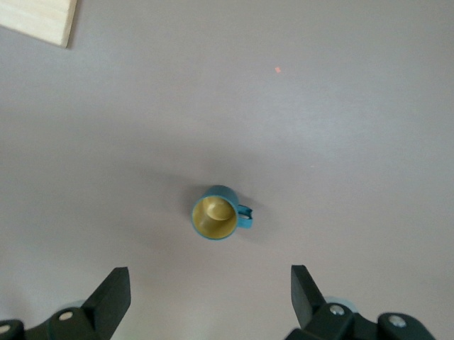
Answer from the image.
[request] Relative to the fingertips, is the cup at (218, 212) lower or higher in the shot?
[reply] Higher.
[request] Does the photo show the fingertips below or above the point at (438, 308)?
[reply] Above.
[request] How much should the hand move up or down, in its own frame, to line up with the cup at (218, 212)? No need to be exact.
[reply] 3 inches down.
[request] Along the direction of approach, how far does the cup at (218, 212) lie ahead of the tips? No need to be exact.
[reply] 15 inches.
